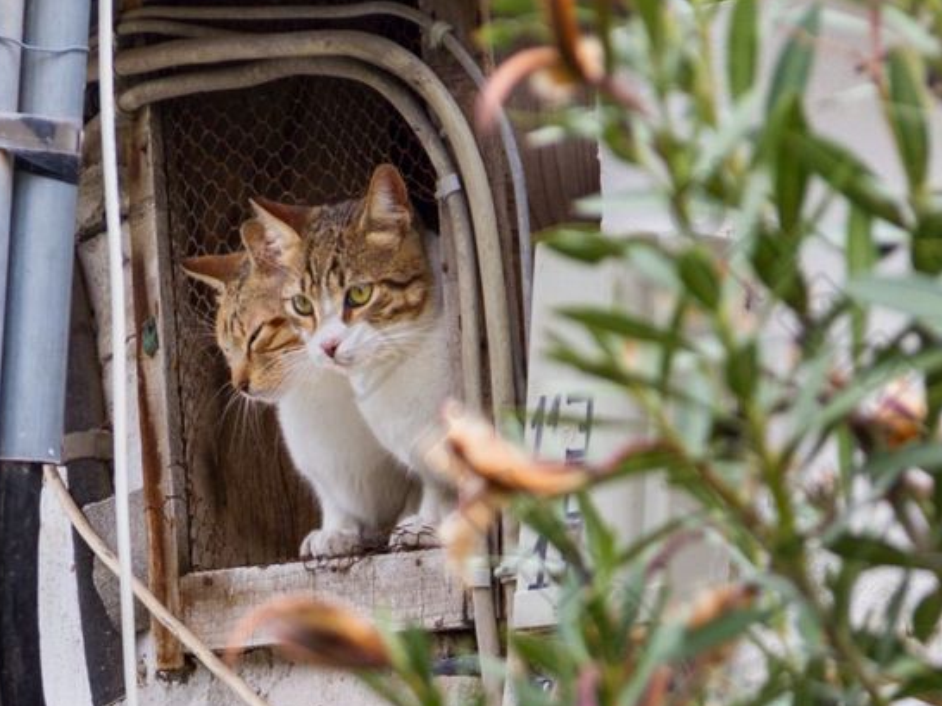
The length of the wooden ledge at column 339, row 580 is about 0.22m.
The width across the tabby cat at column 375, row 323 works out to 0.12m.
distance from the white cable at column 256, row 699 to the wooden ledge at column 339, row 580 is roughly 0.17m
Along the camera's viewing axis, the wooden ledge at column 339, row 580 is 2.54m out.
